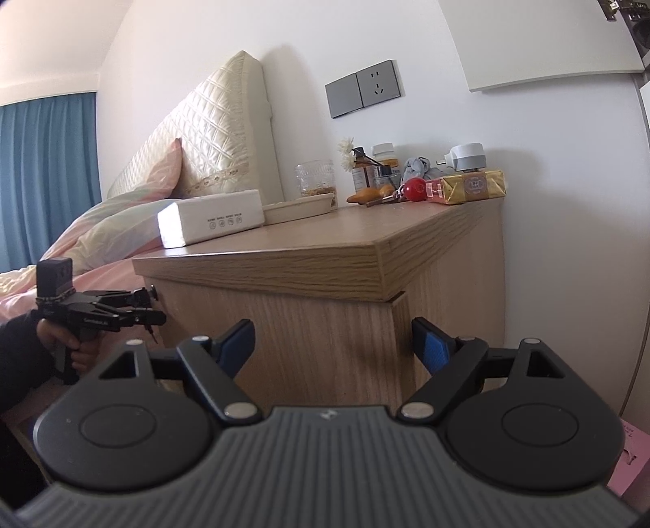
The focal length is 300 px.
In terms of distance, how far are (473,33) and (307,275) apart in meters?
0.543

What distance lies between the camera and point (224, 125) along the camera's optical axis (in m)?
0.694

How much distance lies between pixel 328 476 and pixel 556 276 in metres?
0.572

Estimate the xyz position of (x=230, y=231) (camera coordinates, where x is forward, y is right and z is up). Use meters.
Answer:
(0.403, -0.137, 0.028)

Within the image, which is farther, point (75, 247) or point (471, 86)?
point (75, 247)

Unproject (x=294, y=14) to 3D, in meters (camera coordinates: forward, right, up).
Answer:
(0.619, -0.094, 0.634)

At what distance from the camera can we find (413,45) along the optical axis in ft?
1.592

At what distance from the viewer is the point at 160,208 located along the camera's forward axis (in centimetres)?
57.3

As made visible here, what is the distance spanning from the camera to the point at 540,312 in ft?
1.525

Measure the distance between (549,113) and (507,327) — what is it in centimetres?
40.9

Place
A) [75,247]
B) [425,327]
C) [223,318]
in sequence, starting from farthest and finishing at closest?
1. [75,247]
2. [223,318]
3. [425,327]

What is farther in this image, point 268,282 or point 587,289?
point 587,289

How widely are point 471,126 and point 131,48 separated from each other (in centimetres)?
220.1

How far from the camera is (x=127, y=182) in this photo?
4.242 ft

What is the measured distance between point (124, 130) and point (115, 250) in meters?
1.640

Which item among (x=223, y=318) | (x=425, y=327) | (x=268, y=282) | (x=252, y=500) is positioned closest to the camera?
(x=252, y=500)

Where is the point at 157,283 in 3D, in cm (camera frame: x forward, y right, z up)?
(33.1, -21.3, -3.9)

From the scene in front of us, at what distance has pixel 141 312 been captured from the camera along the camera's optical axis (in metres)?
0.320

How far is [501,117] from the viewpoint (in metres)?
0.432

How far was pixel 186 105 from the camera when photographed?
803mm

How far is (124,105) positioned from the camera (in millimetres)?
1539

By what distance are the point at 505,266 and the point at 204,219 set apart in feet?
1.676

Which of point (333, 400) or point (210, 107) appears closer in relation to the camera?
point (333, 400)
